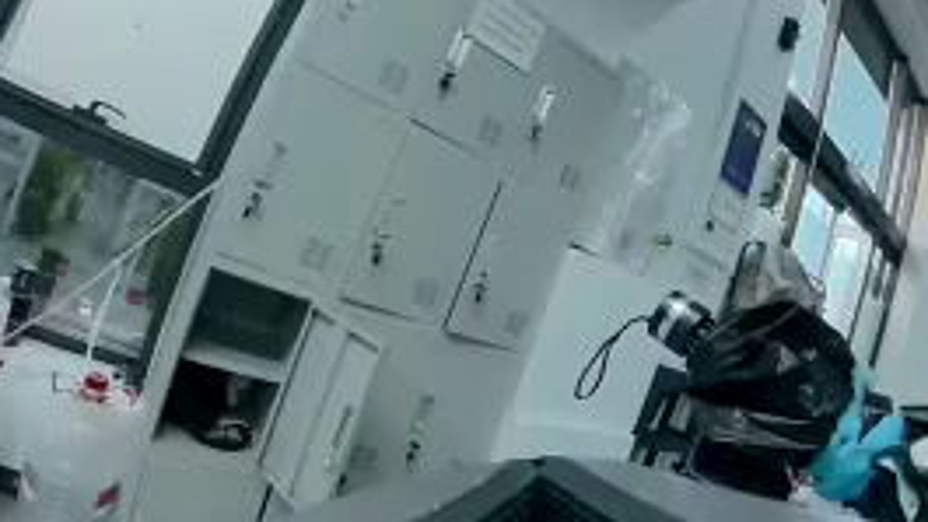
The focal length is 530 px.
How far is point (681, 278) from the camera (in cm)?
259.2
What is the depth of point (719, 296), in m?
2.793
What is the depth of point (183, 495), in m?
1.006
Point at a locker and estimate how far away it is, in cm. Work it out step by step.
Position in the image: (421, 236)
Edge pixels: (387, 308), (456, 147)
Apparent size = sqrt((456 - 387)^2 + (308 - 147)^2) = 175 px
Physical size ≈ 44.4 cm
Depth = focal length * physical size / apparent size = 530 * 44.4 / 175 = 134.5 cm
